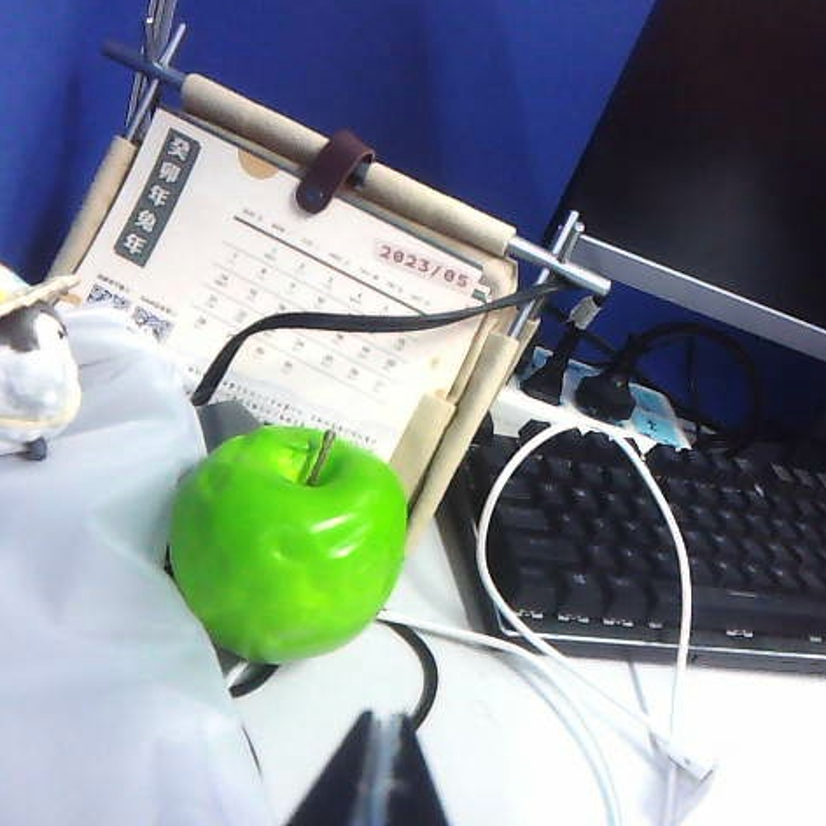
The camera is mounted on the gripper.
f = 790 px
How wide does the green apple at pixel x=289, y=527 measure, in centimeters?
8 cm
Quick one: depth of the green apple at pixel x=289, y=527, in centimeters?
25 cm
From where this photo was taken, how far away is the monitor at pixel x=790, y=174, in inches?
15 in
